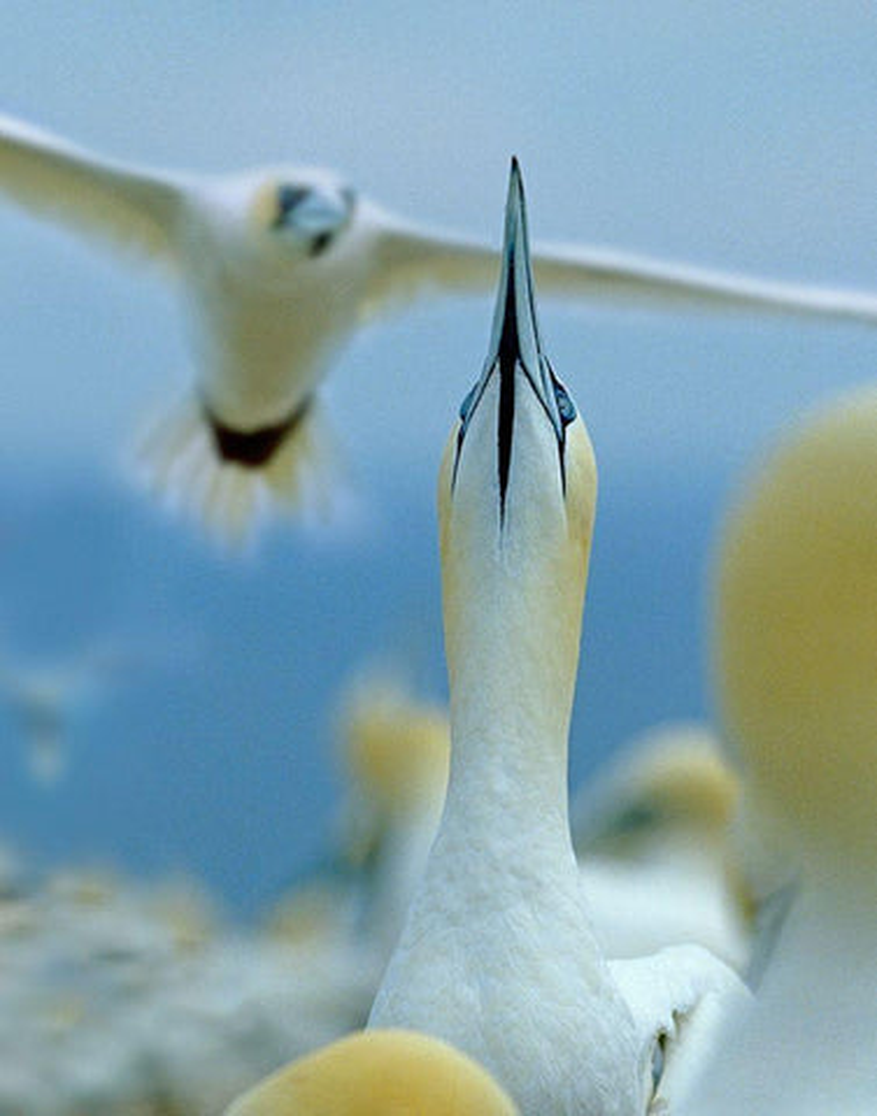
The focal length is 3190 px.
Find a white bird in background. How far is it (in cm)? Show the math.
Location: (664, 847)
Opposite edges: (652, 728), (673, 945)
Apparent size = √((673 − 652)² + (945 − 728)²) = 218 px
True size ≈ 15.1 cm
Depth = focal length × true size / apparent size = 3190 × 15.1 / 218 = 221.0 cm
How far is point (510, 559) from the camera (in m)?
1.696
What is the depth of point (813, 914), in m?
1.582
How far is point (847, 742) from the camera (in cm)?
157.7
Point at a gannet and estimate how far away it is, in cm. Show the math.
Location: (389, 798)
Opposite edges: (382, 970), (396, 680)
Apparent size = √((396 − 382)² + (970 − 680)²) = 290 px
True size ≈ 19.9 cm
Depth = focal length × true size / apparent size = 3190 × 19.9 / 290 = 218.9 cm
